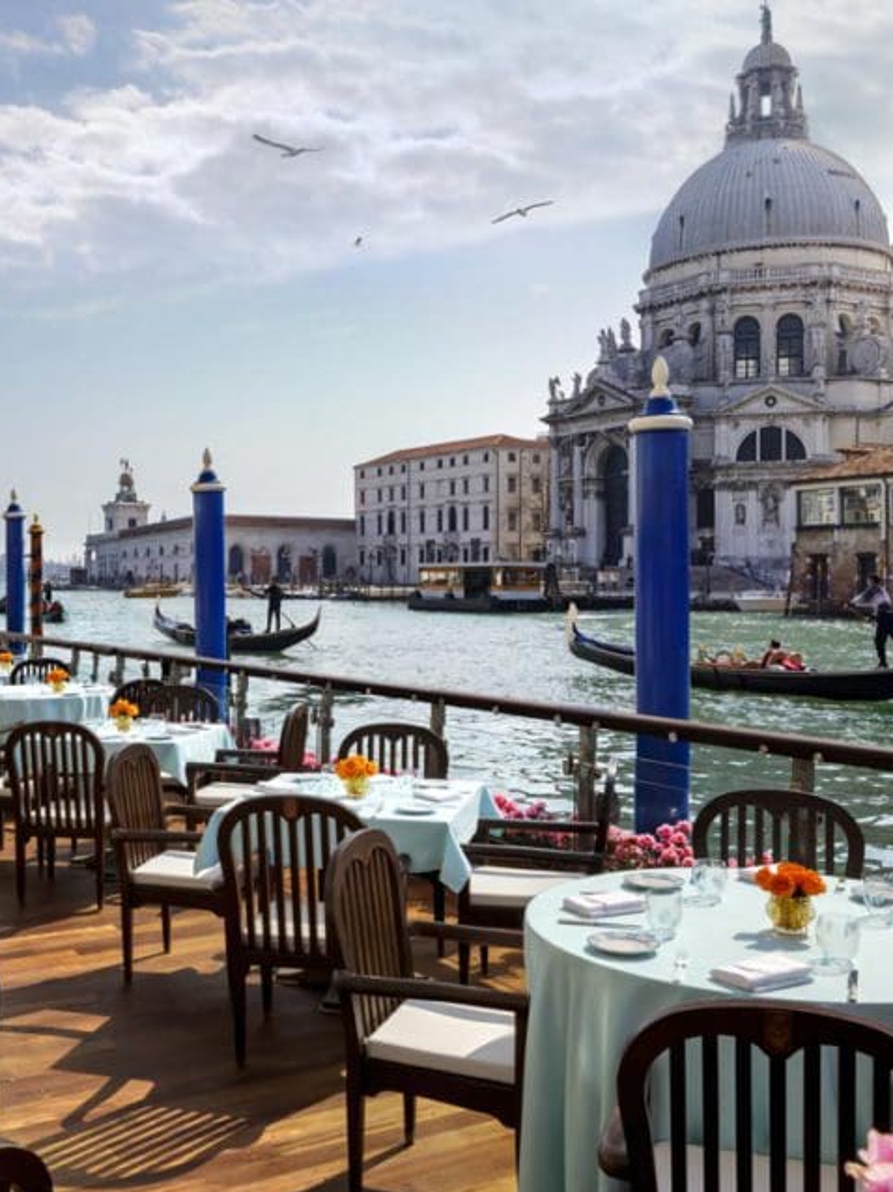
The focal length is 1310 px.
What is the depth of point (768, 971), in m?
2.549
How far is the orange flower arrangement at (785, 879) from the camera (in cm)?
281.8
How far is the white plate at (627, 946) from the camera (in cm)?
271.5
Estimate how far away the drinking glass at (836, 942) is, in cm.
257.6
